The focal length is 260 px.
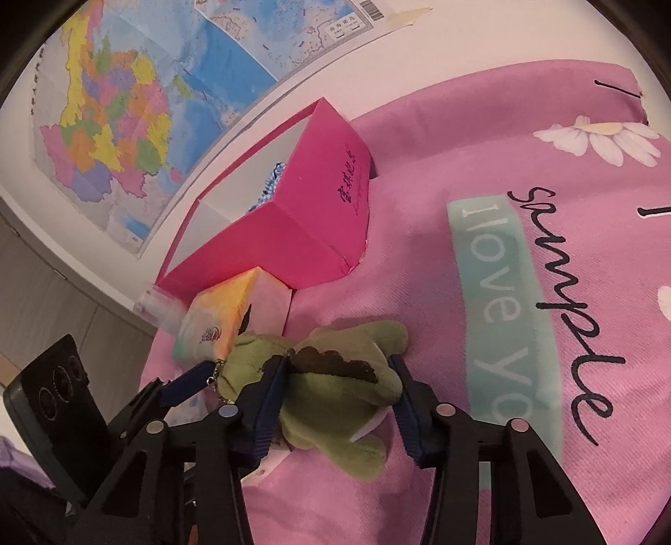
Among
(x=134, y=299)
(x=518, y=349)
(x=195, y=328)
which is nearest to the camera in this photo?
(x=518, y=349)

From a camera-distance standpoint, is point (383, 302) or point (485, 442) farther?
point (383, 302)

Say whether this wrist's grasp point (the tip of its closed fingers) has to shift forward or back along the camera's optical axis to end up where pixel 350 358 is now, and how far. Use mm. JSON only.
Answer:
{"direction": "back", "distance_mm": 34}

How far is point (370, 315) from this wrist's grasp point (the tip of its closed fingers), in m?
0.052

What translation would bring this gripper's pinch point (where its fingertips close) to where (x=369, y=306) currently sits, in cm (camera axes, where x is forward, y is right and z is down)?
(4.7, 2.1, -2.9)

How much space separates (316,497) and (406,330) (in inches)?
4.63

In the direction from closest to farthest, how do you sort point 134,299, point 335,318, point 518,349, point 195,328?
1. point 518,349
2. point 335,318
3. point 195,328
4. point 134,299

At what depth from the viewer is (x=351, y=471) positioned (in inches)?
4.12

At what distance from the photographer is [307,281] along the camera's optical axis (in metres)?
0.223

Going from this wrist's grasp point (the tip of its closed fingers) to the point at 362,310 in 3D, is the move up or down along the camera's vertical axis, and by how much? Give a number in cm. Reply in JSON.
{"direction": "up", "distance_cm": 2.6}

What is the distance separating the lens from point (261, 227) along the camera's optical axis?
16.4 centimetres

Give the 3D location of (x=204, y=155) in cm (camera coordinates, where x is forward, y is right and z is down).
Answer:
(33.3, -21.4, -22.5)

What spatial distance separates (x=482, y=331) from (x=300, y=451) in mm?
134

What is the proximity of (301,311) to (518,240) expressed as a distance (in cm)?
17.6

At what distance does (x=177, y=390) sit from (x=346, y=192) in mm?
212

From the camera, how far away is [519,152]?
0.507ft

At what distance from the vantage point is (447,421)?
0.068 m

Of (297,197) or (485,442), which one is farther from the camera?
(297,197)

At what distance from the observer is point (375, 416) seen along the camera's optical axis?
97 millimetres

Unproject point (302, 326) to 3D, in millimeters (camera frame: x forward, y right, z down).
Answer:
(212, -29, 26)

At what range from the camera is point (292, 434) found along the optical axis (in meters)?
0.118

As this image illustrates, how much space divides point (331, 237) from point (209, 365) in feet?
0.439

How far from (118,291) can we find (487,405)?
1.680 metres

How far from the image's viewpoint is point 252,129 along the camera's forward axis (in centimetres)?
29.0

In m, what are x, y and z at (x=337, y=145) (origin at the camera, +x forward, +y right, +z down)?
(0.213, 0.000, -0.140)

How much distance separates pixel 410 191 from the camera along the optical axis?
0.692ft

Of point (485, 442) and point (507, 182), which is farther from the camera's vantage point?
point (507, 182)
